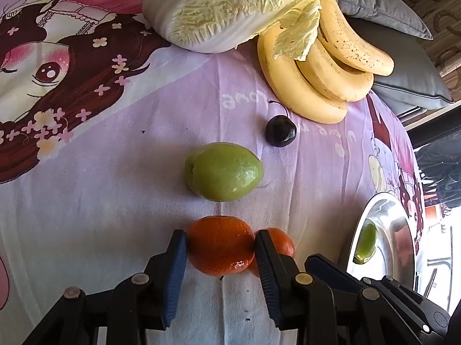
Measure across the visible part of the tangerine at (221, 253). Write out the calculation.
Physical size ≈ 3.5 cm
Opposite edges: (220, 215), (223, 276)
Size in the image = √((223 − 220)² + (276 − 215)²) = 61 px
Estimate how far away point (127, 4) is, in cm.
17.3
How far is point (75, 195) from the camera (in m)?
0.118
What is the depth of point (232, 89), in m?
0.193
